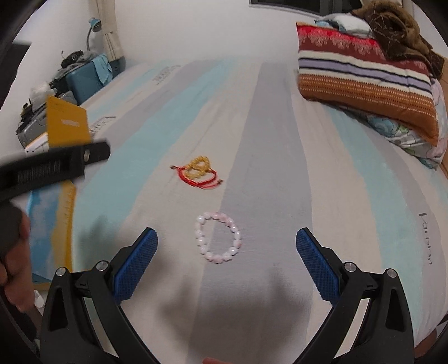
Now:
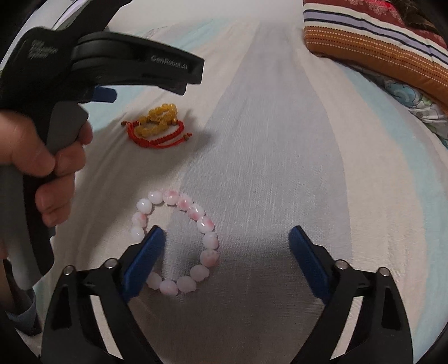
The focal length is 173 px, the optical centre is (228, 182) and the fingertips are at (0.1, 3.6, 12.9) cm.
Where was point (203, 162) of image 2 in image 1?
[231, 196]
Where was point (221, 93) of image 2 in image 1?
[236, 149]
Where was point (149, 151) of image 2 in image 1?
[196, 188]
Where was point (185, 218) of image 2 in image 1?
[223, 226]
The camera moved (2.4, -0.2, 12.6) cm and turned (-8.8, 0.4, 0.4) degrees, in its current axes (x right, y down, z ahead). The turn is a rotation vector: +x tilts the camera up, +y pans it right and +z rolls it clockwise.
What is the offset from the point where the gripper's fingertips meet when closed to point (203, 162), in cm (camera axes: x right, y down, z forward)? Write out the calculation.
In image 1: (231, 196)
Lens distortion: small
Without the rotation = (231, 196) rotated by (8.8, -0.4, -0.4) degrees = (230, 169)
Shift in x = 230 - 203 = 27 px
Pixels from centre = 230 - 228 = 2 px
Depth = (focal length * move right - pixels from centre * move ahead) / shift = (173 * 2.4 - 2 * 12.6) / 27 = (415.2 - 25.2) / 27 = 390 / 27 = 14.4 cm
Right of the camera = (x - centre x) * depth / focal length = (203 - 228) * 14.4 / 173 = -2.1 cm
Down from the camera = (y - centre y) * depth / focal length = (162 - 182) * 14.4 / 173 = -1.7 cm
From the fingertips = (right, down, depth) - fingertips = (-2.1, -1.7, 14.4) - (0.1, 3.6, 12.9) = (-2.2, -5.3, 1.5) cm
Between the fingers? no
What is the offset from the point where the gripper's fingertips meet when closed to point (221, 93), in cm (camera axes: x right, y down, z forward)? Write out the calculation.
In image 1: (236, 149)
Lens distortion: too large to triangulate
Depth by eye ≈ 21.5 cm
Right of the camera ≈ -1.1 cm
Down from the camera ≈ -12.2 cm
From the fingertips = (right, down, depth) - fingertips = (-1.1, -12.2, 21.5) - (0.1, 3.6, 12.9) = (-1.2, -15.8, 8.6) cm
Between the fingers? no
